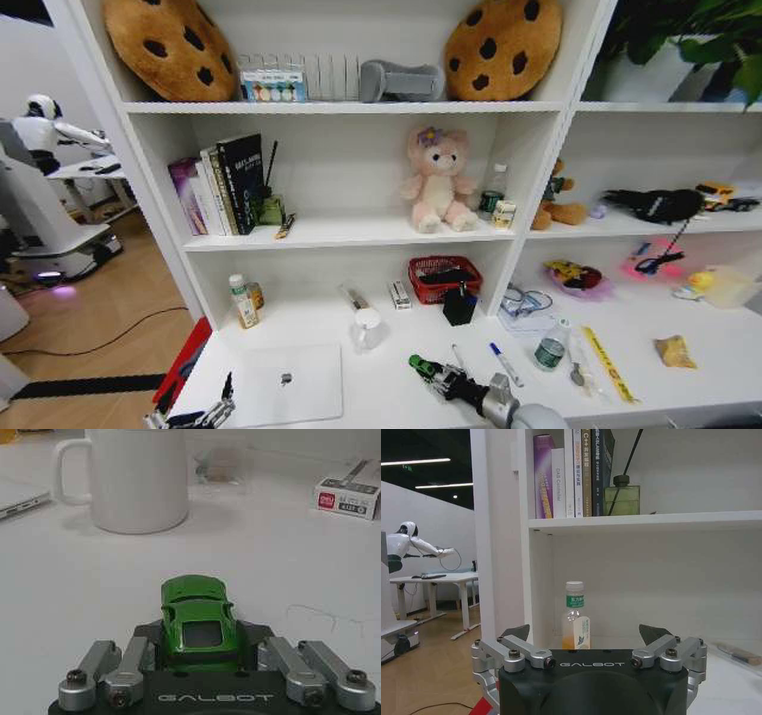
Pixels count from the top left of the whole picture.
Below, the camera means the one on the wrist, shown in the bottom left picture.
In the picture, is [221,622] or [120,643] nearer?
[221,622]

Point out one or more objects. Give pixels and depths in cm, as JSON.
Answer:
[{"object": "tiny green toy car", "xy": [195, 612], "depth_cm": 20.6}, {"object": "small box", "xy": [356, 488], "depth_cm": 39.3}]

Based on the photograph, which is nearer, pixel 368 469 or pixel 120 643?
pixel 120 643

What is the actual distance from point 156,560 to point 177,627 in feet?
0.408

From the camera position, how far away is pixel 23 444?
2.141ft

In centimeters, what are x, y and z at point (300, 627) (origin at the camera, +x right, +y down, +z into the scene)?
(6.3, 3.2, 24.7)

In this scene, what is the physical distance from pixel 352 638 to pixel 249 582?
0.255 feet

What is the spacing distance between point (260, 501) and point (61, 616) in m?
0.250

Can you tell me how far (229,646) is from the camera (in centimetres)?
18.8

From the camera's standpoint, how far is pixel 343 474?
0.434m

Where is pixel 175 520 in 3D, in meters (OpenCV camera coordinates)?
(-0.013, -0.046, 0.367)

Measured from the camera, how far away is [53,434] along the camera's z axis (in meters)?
0.708

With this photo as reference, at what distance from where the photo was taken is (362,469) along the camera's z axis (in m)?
0.450

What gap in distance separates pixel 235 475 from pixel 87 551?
0.722 ft

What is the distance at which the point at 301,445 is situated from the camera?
0.575 meters

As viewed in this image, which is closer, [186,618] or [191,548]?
[186,618]

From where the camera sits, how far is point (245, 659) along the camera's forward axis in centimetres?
18.8

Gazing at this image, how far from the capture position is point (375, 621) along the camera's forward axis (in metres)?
0.252
